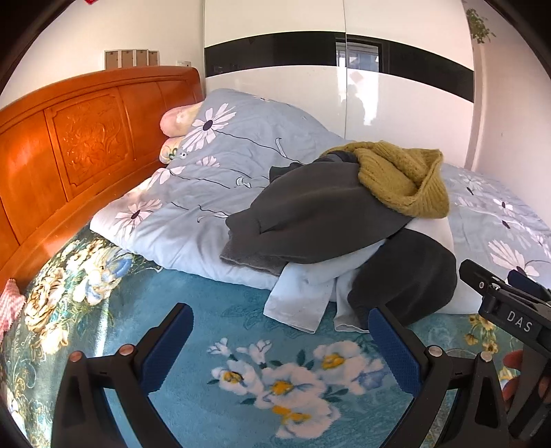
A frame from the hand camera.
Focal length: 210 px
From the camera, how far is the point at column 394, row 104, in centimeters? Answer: 106.6 centimeters
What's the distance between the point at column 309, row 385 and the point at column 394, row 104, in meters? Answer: 1.596 meters
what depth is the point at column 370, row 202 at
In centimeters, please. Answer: 25.5 centimeters
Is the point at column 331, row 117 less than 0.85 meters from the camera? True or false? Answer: False
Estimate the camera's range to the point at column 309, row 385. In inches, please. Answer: 8.6 inches
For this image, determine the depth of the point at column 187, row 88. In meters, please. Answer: 0.958 meters
